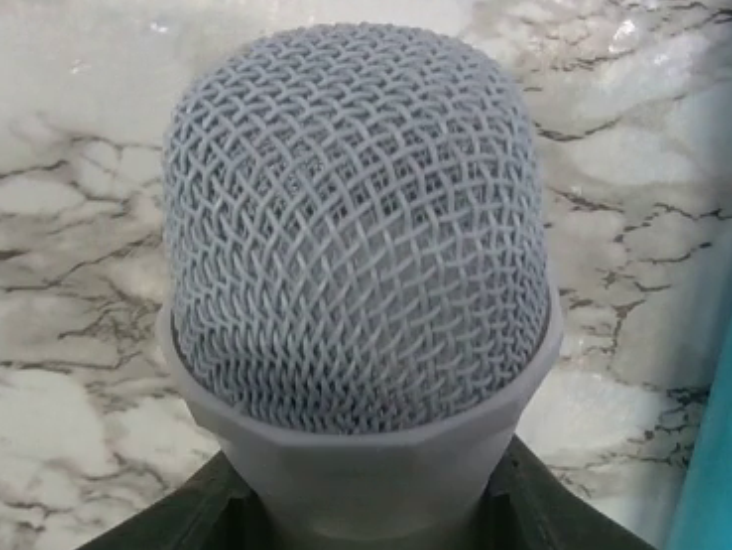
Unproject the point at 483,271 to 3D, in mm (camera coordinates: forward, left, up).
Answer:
(88, -13, 0)

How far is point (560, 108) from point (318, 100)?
99 mm

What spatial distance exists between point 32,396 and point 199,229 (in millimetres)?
130

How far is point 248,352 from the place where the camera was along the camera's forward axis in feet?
0.29

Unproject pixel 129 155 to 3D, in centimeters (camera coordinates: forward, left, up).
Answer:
(17.8, 5.2, 2.6)

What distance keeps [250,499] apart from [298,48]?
0.06 m

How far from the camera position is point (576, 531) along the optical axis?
88 mm

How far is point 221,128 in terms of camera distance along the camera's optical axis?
8.6cm

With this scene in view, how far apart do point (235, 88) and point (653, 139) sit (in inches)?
4.55

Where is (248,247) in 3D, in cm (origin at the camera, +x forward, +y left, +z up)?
(8.5, 1.2, 0.3)

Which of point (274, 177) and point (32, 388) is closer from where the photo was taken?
point (274, 177)

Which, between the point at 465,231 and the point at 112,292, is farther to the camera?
the point at 112,292

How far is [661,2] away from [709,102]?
2.4 cm

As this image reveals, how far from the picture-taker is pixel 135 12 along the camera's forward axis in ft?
0.55

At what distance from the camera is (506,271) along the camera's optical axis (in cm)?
9.0

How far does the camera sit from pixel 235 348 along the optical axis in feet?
0.29

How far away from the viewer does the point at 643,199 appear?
17.6cm

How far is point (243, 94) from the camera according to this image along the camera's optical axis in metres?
0.09

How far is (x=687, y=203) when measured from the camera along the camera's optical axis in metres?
0.18

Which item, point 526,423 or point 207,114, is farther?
point 526,423

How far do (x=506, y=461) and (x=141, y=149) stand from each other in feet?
0.36
